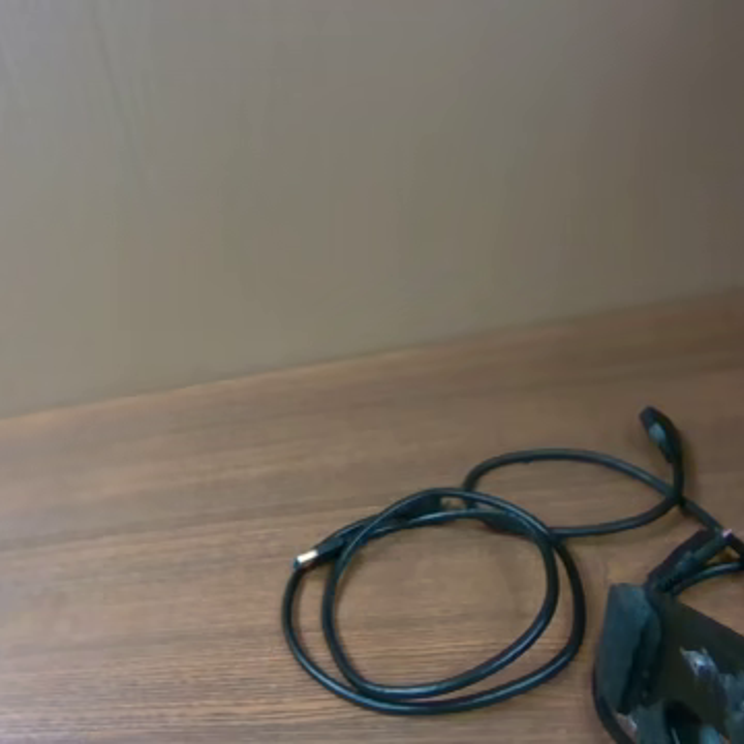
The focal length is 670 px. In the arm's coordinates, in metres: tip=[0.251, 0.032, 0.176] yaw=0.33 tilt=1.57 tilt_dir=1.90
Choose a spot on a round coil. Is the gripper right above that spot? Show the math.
Round coil: pixel (437, 693)
Where the gripper would land: below the picture
Offset right in the picture: about 0.019 m
Offset up in the picture: about 0.134 m
Picture right, in the arm's axes = (cos(yaw), sin(yaw)) = (cos(0.33), sin(0.33)) = (0.946, 0.324)
Picture up, in the arm's axes = (-sin(yaw), cos(yaw)) = (-0.324, 0.946)
Move = offset right * picture right + offset up * picture up = 0.019 * (0.946, 0.324) + 0.134 * (-0.324, 0.946) = (-0.025, 0.133) m
Target = tip + move = (0.251, 0.032) + (-0.025, 0.133) = (0.226, 0.165) m
Distance to move = sqrt((-0.025)^2 + 0.133^2) = 0.135 m
Lined up (within 0.02 m)? 0.135 >= 0.02, so no
